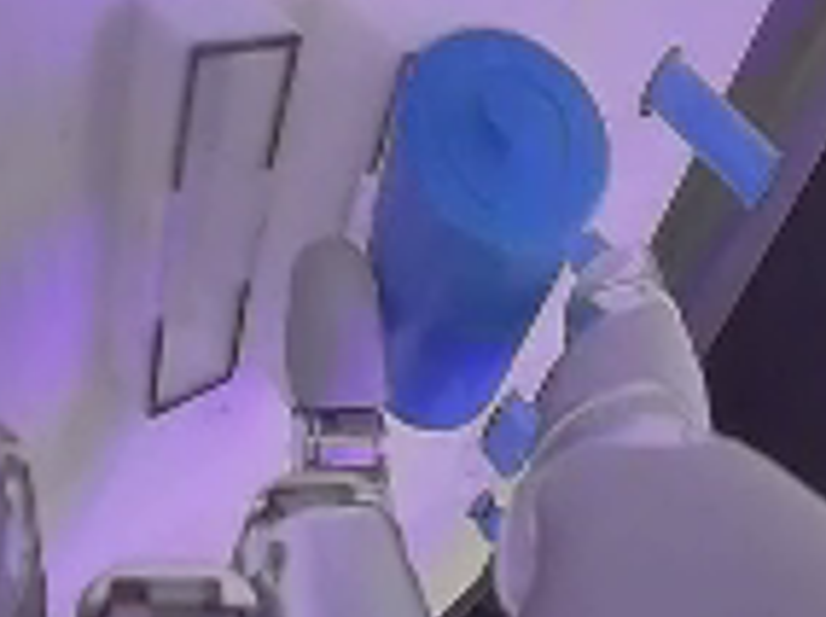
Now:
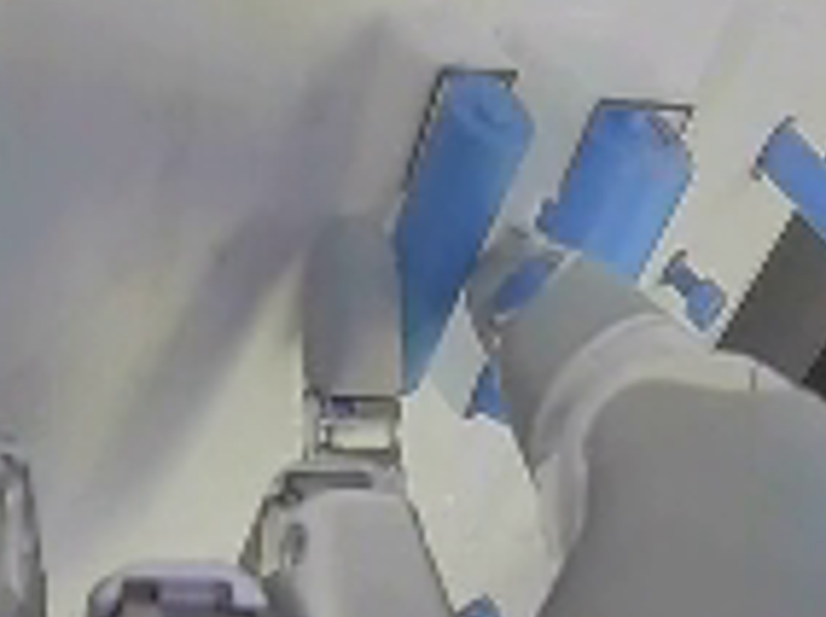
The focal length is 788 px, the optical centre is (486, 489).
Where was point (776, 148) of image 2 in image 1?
[663, 84]
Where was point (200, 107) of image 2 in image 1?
out of view
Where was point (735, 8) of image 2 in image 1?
out of view
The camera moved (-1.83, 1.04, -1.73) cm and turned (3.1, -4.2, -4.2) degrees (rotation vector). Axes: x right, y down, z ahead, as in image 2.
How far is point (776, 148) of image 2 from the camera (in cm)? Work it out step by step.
In image 1: (663, 84)
Lens distortion: too large to triangulate
Depth ≈ 23.0 cm
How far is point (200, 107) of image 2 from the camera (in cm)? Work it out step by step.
In image 1: out of view, so can't triangulate
Depth ≈ 9.8 cm
